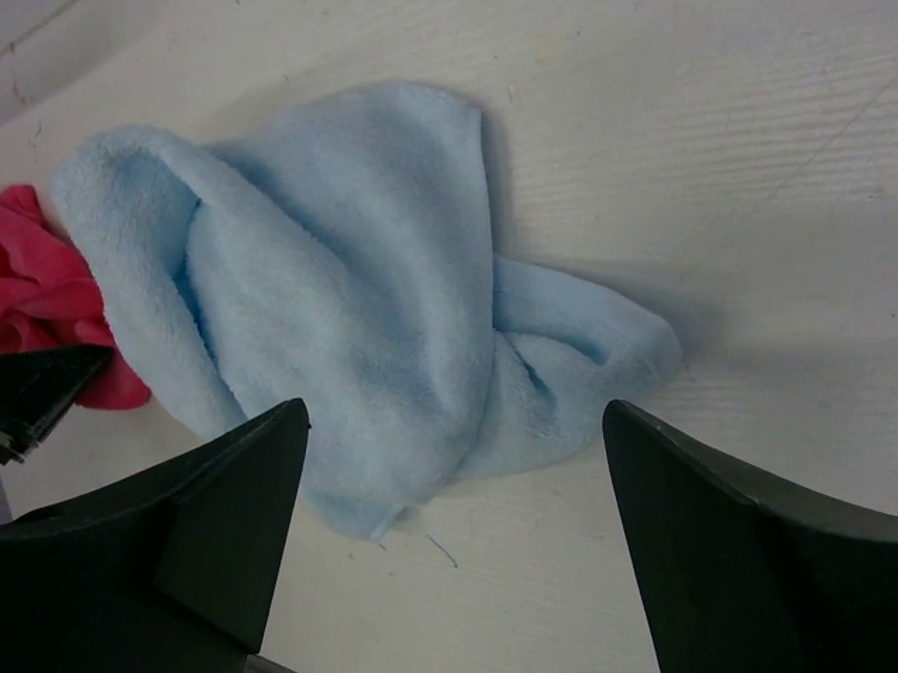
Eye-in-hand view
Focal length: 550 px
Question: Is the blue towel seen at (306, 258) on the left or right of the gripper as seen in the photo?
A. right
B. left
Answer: B

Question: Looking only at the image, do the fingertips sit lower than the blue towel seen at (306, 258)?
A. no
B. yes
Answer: B

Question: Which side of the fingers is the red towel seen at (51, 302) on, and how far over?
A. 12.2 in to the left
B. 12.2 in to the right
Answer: A

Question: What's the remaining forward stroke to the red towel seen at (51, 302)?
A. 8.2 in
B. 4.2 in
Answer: A

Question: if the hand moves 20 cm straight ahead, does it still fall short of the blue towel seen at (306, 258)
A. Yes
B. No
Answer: B

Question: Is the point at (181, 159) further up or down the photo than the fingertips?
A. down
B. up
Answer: B

